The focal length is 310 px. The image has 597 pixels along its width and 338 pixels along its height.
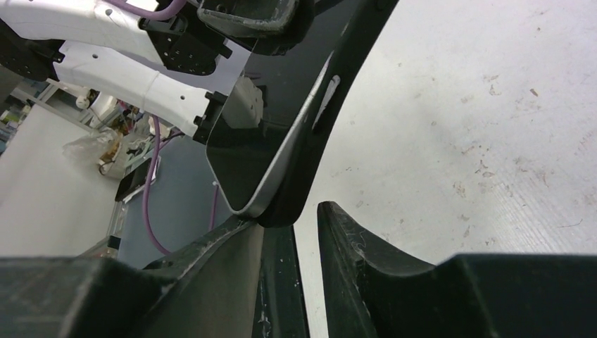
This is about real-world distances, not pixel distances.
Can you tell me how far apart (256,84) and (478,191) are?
297 mm

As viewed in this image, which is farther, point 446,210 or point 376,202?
point 376,202

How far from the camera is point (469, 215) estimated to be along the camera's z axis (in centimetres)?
32.5

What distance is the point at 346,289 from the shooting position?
0.08m

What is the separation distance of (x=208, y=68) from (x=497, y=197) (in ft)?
1.09

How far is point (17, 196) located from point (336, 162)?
2.54 metres

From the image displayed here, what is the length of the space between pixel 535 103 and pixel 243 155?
1.197ft

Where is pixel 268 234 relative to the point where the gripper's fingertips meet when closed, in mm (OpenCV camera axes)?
(-40, 86, 331)

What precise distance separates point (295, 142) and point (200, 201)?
570 millimetres

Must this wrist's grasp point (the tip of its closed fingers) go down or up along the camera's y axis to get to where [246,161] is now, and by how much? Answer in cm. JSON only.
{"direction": "up", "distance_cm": 2.1}

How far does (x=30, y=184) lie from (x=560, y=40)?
9.347 feet

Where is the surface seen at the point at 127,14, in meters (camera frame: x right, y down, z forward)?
(-0.168, -0.153, 0.300)

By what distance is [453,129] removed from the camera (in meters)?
0.38

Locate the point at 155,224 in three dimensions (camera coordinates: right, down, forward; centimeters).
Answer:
(-32.6, 12.9, 70.3)

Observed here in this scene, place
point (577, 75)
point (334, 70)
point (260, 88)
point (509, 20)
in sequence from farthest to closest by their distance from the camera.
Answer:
point (509, 20) > point (577, 75) > point (260, 88) > point (334, 70)

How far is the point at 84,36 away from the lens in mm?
332

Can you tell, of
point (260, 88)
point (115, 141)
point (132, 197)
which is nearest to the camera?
point (260, 88)

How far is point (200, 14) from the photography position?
0.558ft

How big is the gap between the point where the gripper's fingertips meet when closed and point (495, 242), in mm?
256

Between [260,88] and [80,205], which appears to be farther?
[80,205]

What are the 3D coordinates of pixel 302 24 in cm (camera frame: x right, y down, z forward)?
(0.2, -5.6, 12.0)

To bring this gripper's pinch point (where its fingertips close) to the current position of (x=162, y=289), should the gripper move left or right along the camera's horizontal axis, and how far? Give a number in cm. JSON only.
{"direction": "left", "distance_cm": 1.6}

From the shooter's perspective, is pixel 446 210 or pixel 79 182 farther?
pixel 79 182

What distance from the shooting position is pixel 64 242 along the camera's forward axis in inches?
84.42

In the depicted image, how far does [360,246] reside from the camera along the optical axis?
0.282 ft

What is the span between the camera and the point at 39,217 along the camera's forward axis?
82.59 inches

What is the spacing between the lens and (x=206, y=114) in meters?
0.46
